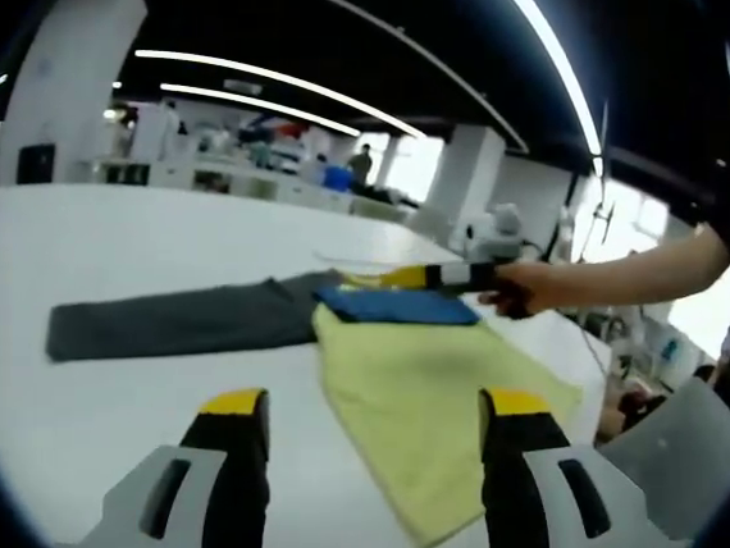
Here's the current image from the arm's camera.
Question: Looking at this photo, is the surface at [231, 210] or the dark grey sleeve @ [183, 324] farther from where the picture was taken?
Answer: the surface at [231, 210]

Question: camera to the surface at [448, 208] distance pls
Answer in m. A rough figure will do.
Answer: 4.38 metres

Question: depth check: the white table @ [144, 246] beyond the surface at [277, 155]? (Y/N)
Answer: N

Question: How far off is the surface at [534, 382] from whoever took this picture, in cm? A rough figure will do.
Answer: 32 centimetres

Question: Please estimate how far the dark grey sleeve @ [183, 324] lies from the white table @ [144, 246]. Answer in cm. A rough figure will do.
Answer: 24 centimetres

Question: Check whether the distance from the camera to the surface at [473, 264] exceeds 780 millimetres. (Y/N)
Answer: N

